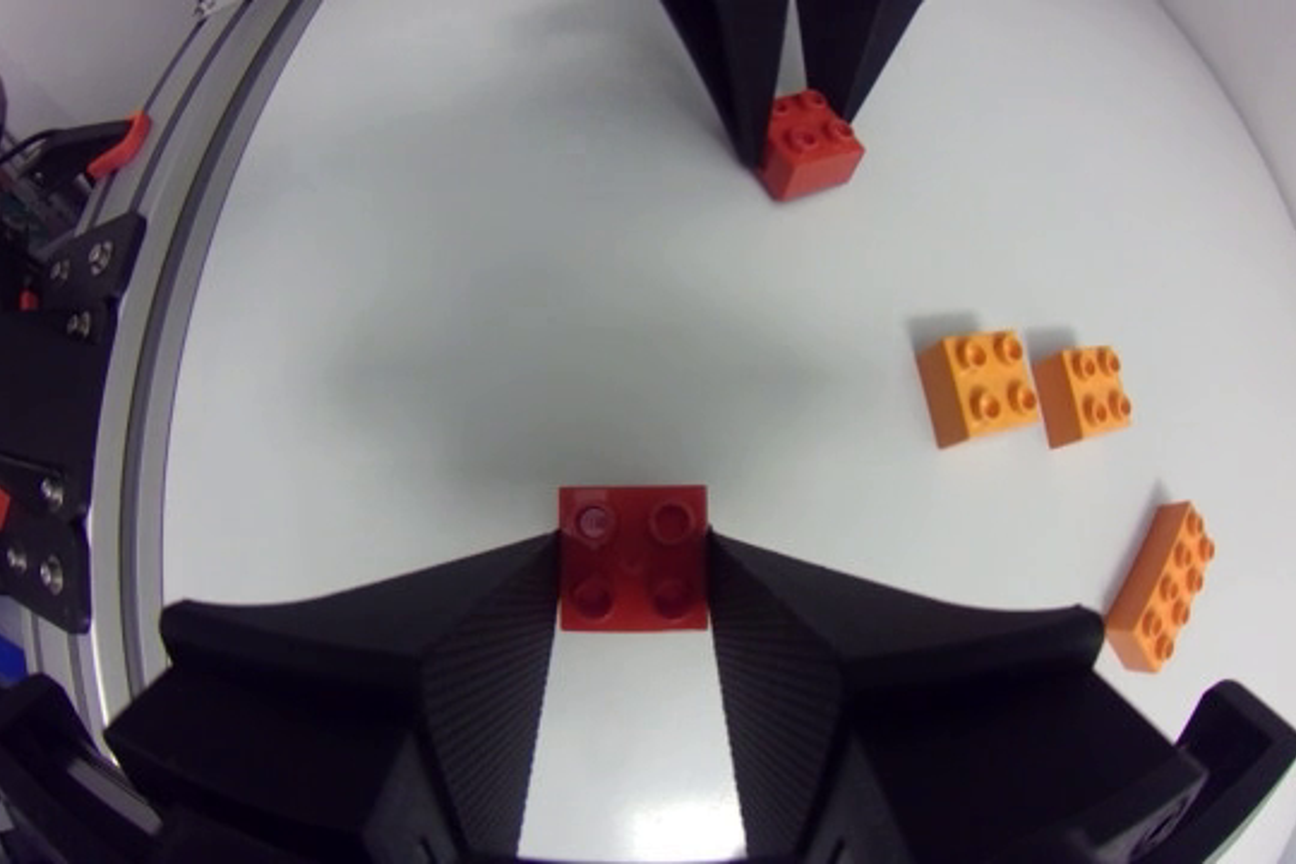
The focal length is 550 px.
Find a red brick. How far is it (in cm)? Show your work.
Position in the image: (632, 558)
Edge pixels: (632, 485), (632, 632)
Span in pixels = 632 - 485 = 147 px
True span: about 3.2 cm
Depth = focal length * true span / span in pixels = 550 * 3.2 / 147 = 12.0 cm
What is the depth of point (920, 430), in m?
0.16
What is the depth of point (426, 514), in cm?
15.0
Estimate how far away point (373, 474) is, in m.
0.15
